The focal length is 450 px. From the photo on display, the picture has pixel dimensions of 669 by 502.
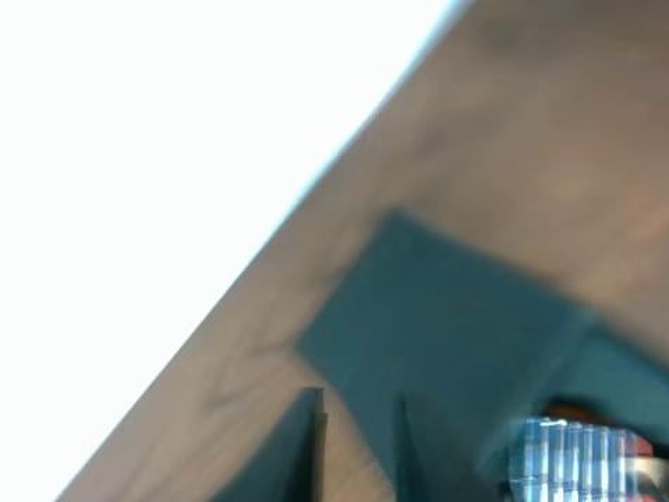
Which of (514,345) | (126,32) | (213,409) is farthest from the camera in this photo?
(213,409)

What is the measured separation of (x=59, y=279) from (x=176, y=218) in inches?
4.80

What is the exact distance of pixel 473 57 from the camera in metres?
0.496

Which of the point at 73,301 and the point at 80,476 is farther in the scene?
the point at 80,476

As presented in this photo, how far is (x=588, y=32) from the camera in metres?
0.434

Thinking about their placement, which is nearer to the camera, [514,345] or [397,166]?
[514,345]

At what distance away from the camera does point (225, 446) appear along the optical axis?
513 millimetres

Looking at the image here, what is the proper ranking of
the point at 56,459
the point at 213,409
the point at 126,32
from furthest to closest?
the point at 56,459, the point at 213,409, the point at 126,32

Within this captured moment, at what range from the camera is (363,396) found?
1.443ft

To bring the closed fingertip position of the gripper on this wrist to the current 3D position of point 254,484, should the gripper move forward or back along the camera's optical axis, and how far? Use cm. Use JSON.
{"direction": "back", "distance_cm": 3.6}

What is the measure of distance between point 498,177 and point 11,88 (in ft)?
1.347

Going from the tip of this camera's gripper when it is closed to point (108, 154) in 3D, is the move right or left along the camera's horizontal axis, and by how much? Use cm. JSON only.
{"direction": "left", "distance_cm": 20.1}

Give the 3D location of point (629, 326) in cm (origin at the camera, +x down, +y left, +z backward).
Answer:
(6.0, -23.4, -34.3)

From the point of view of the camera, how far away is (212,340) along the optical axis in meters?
0.569

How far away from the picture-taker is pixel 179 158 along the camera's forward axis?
1.460 feet

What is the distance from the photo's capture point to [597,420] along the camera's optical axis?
1.093 feet

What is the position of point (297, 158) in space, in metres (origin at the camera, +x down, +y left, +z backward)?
(-0.108, 0.042, -0.533)

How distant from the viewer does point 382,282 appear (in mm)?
469

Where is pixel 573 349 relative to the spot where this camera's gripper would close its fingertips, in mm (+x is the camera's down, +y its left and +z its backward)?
(47, -191, -263)

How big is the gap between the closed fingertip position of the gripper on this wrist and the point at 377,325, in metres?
0.367

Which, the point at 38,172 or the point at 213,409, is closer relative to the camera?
the point at 38,172

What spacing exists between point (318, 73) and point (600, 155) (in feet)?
0.952

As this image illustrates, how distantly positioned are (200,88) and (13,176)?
0.166m

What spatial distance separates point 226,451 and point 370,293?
241mm

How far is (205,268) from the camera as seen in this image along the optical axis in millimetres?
549

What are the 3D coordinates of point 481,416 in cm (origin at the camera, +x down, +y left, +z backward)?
(13.1, -11.7, -35.0)

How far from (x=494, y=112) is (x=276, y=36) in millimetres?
231
